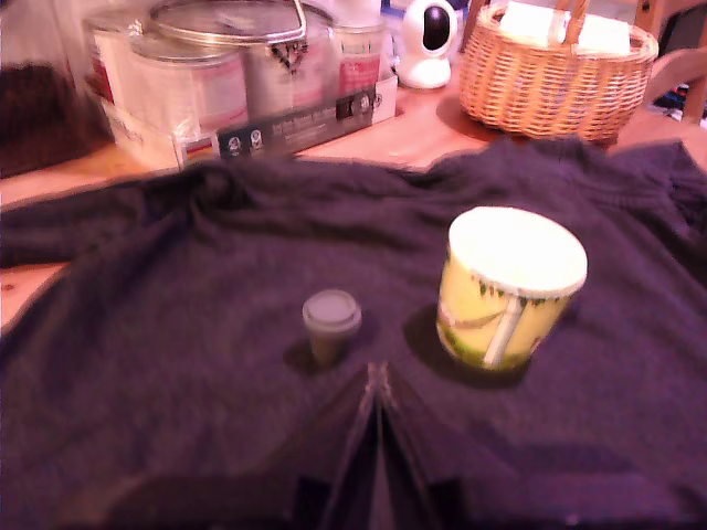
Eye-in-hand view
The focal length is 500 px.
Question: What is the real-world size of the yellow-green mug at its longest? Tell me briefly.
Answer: Best guess, 0.110 m.

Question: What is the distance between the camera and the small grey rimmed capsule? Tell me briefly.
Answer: About 0.299 m from the camera.

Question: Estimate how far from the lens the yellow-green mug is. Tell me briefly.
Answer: Approximately 0.279 m.

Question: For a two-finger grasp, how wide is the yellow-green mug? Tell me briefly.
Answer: Something like 0.076 m.

